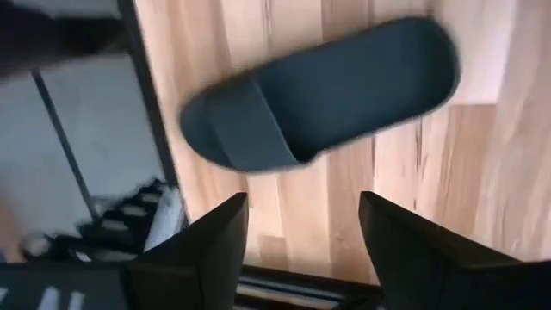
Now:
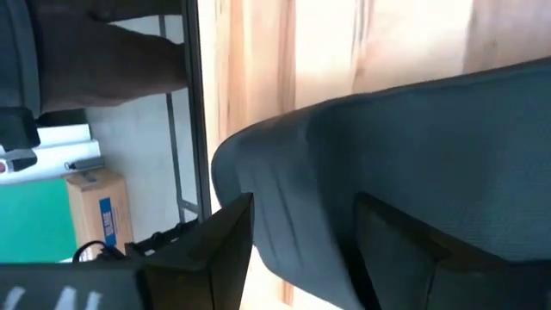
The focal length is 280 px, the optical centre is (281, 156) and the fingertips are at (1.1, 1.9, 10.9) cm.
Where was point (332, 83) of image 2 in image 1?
[255, 49]
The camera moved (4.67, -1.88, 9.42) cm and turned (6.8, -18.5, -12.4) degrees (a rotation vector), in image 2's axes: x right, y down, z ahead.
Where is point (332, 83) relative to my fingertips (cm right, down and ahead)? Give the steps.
In image 1: (255, 49)
Lens distortion: small
Corrected for the turn = (255, 49) rotated by (-6.8, 18.5, 12.4) degrees = (366, 89)
Parallax in x = 366 - 332 = 34 px
Pixels from centre = 366 - 281 = 85 px
Depth = (focal length × move right - pixels from centre × move ahead) / parallax = (280 × 4.67 - 85 × 9.42) / 34 = (1307.6 - 800.7) / 34 = 506.9 / 34 = 14.9 cm
Right of the camera = (x - centre x) × depth / focal length = (332 - 281) × 14.9 / 280 = 2.7 cm
Down from the camera = (y - centre y) × depth / focal length = (83 - 156) × 14.9 / 280 = -3.9 cm
From the fingertips = (right, down, depth) - fingertips = (2.7, -3.9, 14.9) - (1.1, 1.9, 10.9) = (1.6, -5.8, 4.0) cm
If I closed now, would that point be between the fingertips? no
